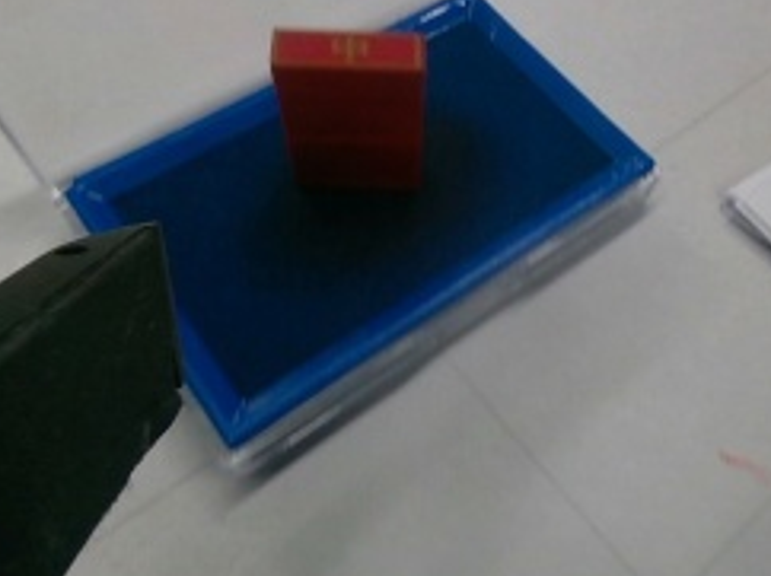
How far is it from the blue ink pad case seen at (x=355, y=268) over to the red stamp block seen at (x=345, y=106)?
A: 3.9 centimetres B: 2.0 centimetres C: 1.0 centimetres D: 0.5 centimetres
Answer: A
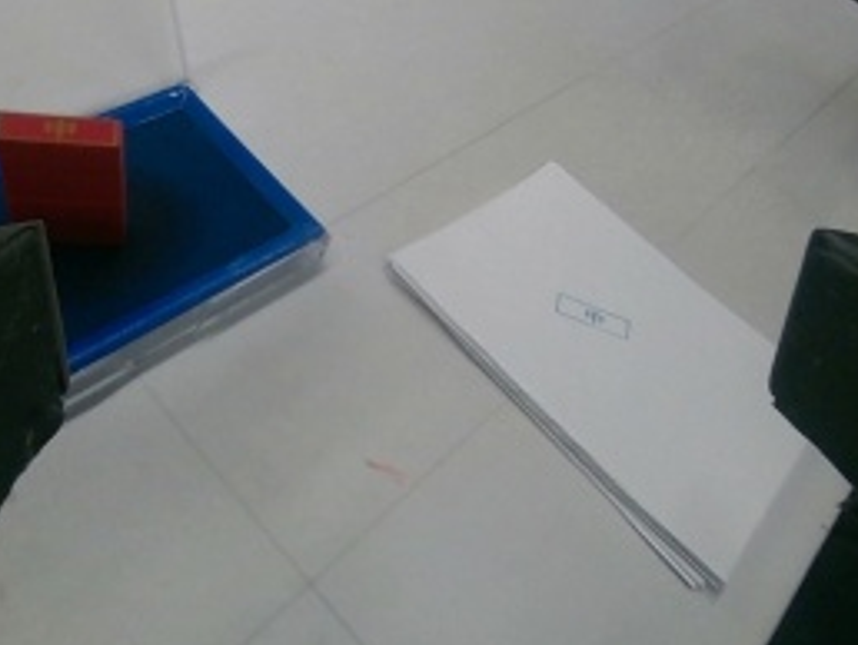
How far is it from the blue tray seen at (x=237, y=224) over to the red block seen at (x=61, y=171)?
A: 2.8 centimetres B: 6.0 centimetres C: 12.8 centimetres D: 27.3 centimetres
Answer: B
